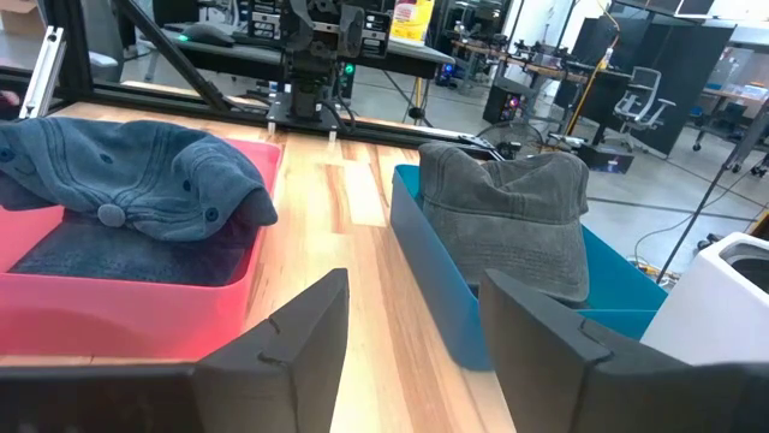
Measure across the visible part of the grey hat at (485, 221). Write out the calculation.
Physical span: about 13.7 cm
Edges: (427, 217), (580, 228)
Span in the image = sqrt((580 - 427)^2 + (228 - 217)^2) = 153 px
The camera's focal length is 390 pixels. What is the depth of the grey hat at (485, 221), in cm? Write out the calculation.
Depth = focal length * physical span / span in the image = 390 * 13.7 / 153 = 34.9 cm
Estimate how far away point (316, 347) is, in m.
0.069
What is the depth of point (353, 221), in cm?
45.7
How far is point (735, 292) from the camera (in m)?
0.205
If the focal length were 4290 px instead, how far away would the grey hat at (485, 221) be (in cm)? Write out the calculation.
Depth = focal length * physical span / span in the image = 4290 * 13.7 / 153 = 384.1 cm
